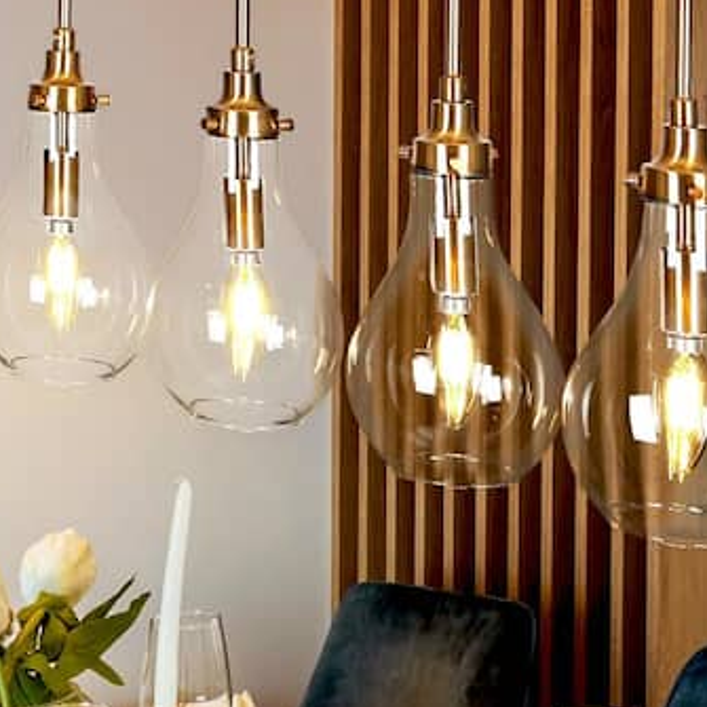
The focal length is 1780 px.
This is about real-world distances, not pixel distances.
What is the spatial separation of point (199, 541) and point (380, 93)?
83 centimetres

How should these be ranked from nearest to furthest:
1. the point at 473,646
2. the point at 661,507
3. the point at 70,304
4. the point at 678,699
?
the point at 661,507, the point at 70,304, the point at 678,699, the point at 473,646

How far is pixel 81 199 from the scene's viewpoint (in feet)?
5.72

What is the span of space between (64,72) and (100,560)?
129 cm

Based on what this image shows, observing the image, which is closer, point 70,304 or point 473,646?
point 70,304

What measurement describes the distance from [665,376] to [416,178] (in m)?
0.27

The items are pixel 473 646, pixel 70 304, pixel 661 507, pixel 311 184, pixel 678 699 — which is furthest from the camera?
pixel 311 184

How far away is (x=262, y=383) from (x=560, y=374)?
282mm

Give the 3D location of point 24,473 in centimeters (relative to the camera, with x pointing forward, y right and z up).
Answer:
(276, -51, -19)

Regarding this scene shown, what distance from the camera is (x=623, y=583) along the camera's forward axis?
2674 millimetres

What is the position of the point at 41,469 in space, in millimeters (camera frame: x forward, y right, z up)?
(2781, -489, -182)

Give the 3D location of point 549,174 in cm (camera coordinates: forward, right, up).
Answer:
(277, 30, 28)

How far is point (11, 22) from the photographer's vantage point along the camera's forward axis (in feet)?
8.80

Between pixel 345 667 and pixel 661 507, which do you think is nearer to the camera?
pixel 661 507

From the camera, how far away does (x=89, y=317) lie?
170 centimetres

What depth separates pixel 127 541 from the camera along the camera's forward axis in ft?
9.50

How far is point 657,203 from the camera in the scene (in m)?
1.34

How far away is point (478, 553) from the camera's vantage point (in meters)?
2.94

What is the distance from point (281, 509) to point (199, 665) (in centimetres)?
125

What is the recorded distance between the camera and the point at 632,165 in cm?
264

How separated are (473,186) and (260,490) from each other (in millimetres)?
1727

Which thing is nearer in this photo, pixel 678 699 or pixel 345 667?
pixel 678 699

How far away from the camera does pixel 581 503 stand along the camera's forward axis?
108 inches
